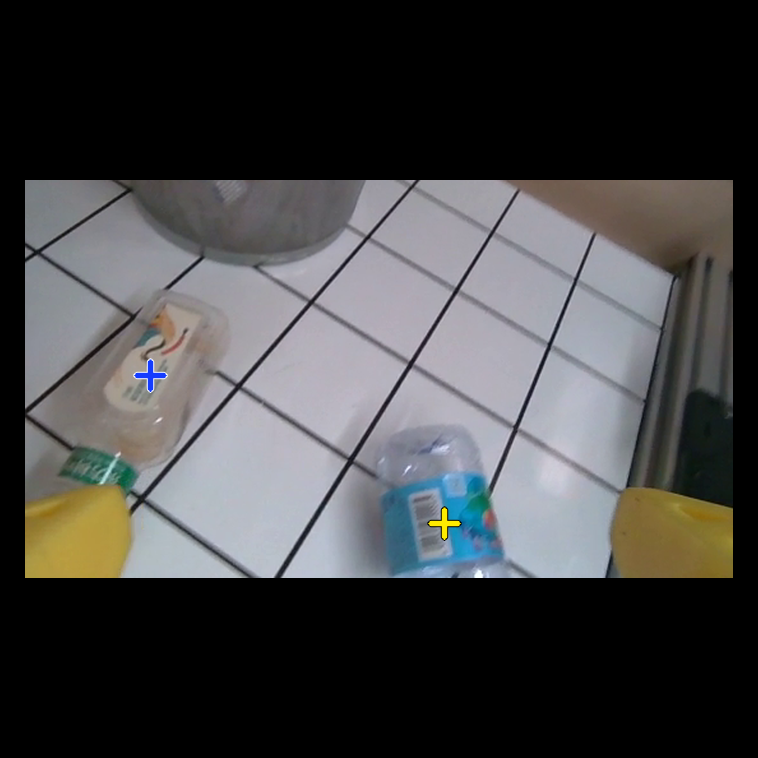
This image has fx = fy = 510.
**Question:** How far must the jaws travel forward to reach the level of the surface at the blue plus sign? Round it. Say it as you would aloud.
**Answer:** nineteen centimetres

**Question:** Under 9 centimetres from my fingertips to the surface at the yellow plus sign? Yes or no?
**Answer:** no

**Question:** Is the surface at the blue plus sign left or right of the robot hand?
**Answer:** left

